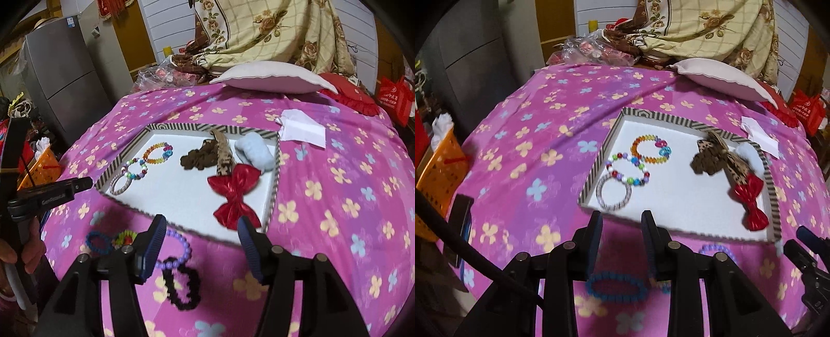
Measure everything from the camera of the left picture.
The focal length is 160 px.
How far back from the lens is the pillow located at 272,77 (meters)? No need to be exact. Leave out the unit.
0.38

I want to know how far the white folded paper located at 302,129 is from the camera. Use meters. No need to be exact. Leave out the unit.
0.30

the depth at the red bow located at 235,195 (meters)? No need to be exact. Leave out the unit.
0.23

